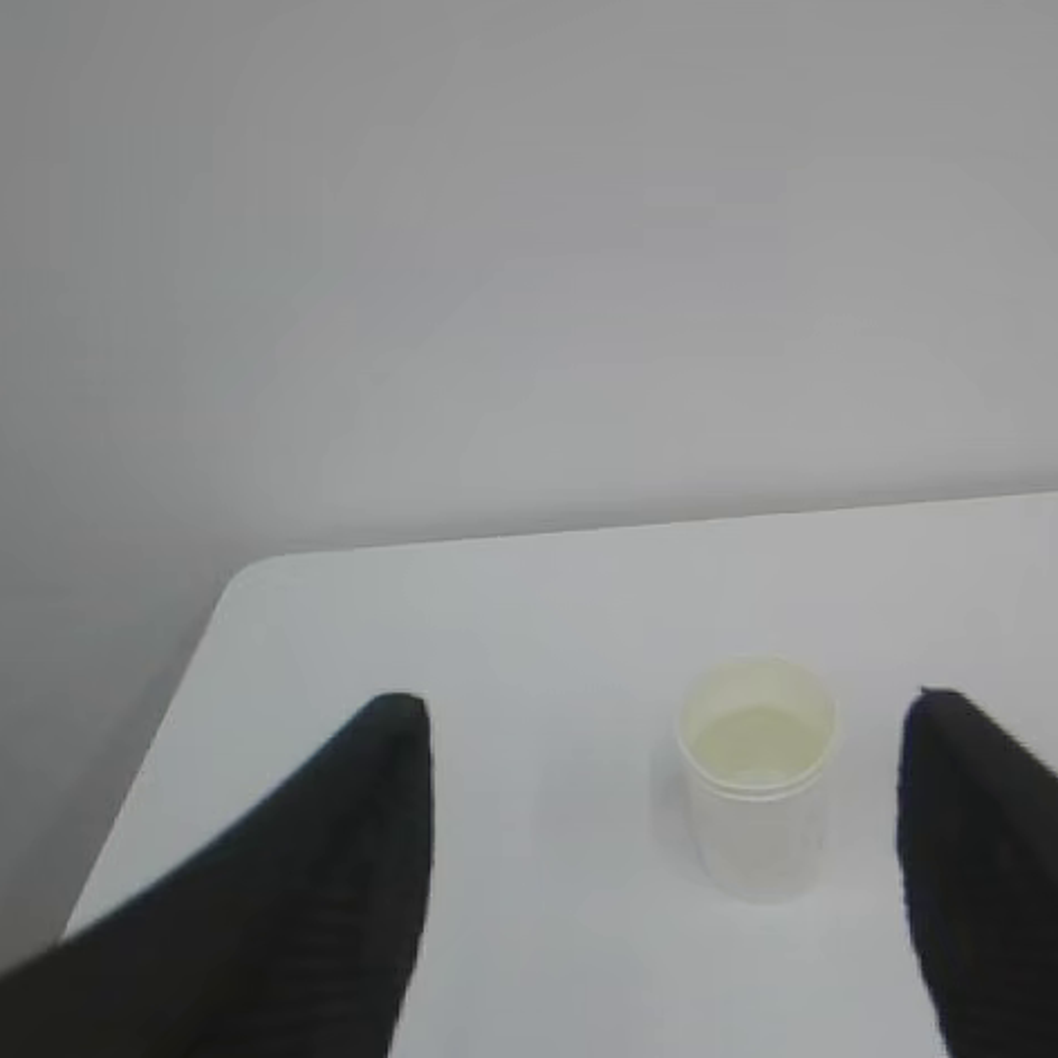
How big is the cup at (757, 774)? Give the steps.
Real size ≈ 9.9 cm
Edges: (757, 660), (757, 899)
Size in pixels = 899 - 660 = 239 px
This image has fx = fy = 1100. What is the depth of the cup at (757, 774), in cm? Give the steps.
Depth = focal length × real size / size in pixels = 1100 × 9.9 / 239 = 45.6 cm
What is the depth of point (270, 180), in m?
0.571
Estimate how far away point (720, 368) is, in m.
0.652
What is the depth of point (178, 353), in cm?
63.6
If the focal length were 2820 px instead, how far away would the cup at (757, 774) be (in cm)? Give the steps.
Depth = focal length × real size / size in pixels = 2820 × 9.9 / 239 = 116.8 cm
